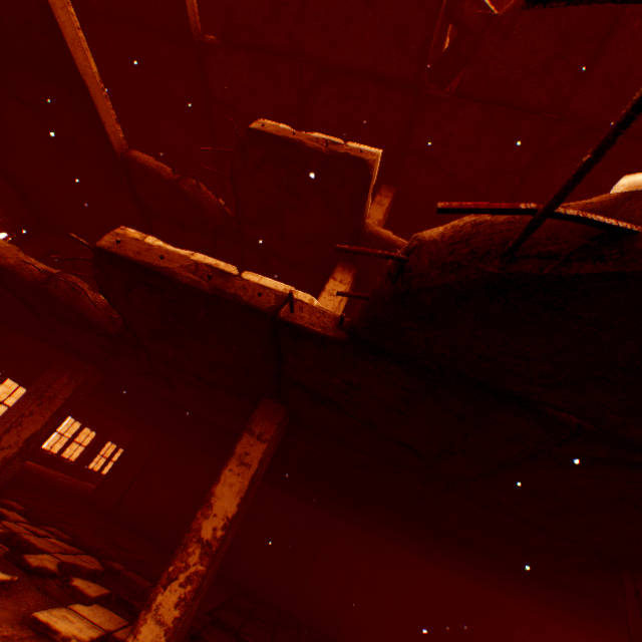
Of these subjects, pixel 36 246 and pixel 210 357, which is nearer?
pixel 210 357

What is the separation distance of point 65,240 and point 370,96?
963cm

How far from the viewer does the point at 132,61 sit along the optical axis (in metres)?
8.00

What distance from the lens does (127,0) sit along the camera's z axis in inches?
275

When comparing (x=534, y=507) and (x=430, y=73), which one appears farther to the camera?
(x=430, y=73)

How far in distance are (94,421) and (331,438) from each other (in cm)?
1526

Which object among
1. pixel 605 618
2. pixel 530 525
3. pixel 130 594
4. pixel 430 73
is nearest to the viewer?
pixel 530 525

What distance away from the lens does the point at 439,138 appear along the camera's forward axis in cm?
663

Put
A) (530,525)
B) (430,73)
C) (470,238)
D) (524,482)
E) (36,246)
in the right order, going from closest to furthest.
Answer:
(470,238) < (524,482) < (530,525) < (430,73) < (36,246)

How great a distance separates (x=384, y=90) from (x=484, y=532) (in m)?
8.33

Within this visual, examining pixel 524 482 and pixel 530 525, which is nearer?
pixel 524 482

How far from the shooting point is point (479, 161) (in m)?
6.64

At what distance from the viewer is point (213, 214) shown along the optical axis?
21.4ft

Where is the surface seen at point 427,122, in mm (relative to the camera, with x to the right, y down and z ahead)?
(2168, -4021, 6516)

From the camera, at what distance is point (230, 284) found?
10.0 feet

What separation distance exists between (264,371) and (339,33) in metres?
6.44

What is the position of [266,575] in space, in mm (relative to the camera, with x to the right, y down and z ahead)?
(-1593, 7408, 9352)

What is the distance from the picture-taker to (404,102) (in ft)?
21.2

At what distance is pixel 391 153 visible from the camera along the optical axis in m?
7.31

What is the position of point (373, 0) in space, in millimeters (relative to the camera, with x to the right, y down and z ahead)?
(904, -5503, 5512)

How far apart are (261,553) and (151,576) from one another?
4951 mm

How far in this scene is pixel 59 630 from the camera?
9.12 feet

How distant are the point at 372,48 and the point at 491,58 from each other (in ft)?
6.88
